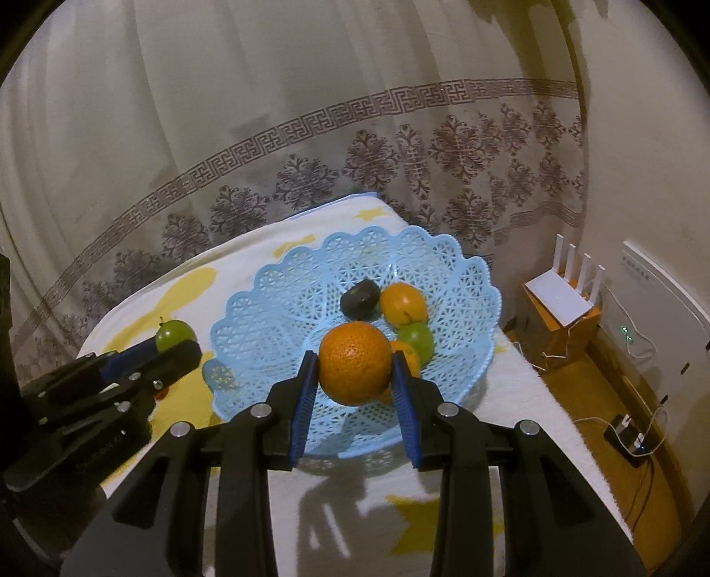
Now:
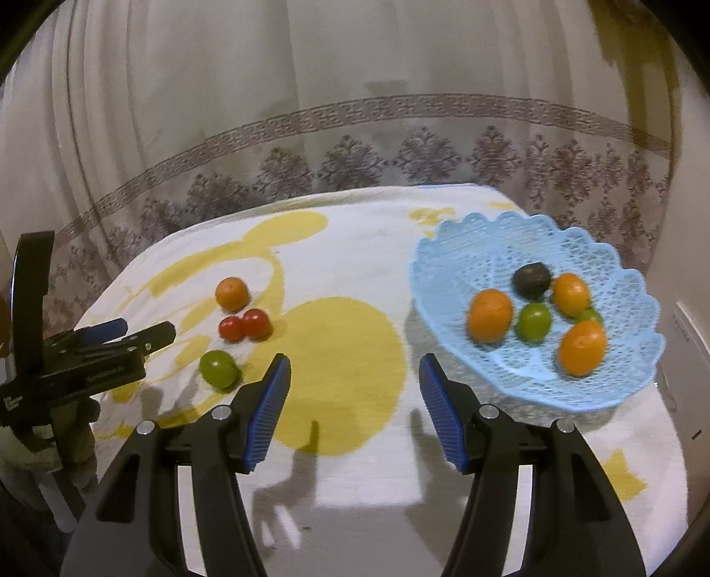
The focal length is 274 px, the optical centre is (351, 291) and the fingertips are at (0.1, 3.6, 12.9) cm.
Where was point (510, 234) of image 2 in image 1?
[341, 255]
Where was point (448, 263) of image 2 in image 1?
[272, 306]
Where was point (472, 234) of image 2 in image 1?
[298, 268]
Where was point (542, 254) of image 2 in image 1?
[379, 265]
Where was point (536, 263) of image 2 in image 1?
[364, 280]
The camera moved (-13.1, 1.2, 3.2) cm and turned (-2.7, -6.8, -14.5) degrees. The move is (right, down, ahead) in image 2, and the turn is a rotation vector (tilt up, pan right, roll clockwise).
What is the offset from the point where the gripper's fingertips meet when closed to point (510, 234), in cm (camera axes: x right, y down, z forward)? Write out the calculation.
In image 1: (341, 255)
Lens distortion: too large to triangulate
Estimated depth ≈ 24.4 cm
Right of the camera ≈ 16.4 cm
Down from the camera ≈ -5.9 cm
From the fingertips = (right, down, depth) - fingertips = (16.4, -5.9, 24.4) - (0.1, 3.6, 12.9) = (16.3, -9.5, 11.5) cm
Between the fingers? no
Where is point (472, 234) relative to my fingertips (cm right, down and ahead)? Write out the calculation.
In image 1: (298, 268)
Lens distortion: too large to triangulate
Estimated depth ≈ 24.5 cm
Right of the camera ≈ 11.8 cm
Down from the camera ≈ -5.6 cm
From the fingertips = (right, down, depth) - fingertips = (11.8, -5.6, 24.5) - (0.1, 3.6, 12.9) = (11.7, -9.2, 11.6) cm
Between the fingers? no
